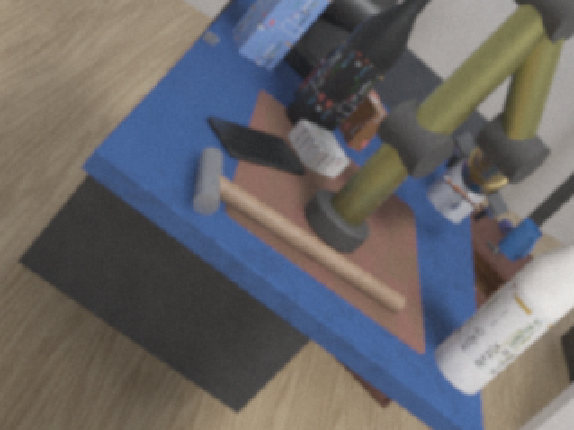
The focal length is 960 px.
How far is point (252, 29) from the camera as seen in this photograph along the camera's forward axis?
1.525m

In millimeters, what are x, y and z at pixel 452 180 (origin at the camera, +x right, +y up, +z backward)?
(279, 59, -1621)

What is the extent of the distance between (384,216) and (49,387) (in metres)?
0.826

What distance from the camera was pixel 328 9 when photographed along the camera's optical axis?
5.274ft

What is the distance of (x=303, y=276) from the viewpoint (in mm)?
1131

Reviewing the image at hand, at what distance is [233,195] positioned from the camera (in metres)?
1.116

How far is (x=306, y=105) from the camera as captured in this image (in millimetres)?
1445

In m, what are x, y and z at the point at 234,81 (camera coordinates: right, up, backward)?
(-0.072, 0.191, -1.433)

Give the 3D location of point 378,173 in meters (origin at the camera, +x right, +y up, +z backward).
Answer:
(0.114, 0.052, -1.202)

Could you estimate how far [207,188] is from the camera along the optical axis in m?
1.076

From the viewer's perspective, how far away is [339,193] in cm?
123.9

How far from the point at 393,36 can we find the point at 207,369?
1.050 meters

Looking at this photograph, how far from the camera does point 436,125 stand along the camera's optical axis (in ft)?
3.827

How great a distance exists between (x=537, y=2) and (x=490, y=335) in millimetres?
401

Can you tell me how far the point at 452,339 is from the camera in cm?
119.5
